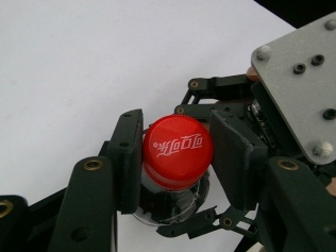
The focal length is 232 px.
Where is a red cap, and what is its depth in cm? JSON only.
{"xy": [178, 144], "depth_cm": 10.0}
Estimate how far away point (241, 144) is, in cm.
8.2
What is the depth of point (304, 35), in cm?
10.2
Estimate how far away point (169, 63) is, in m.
0.358
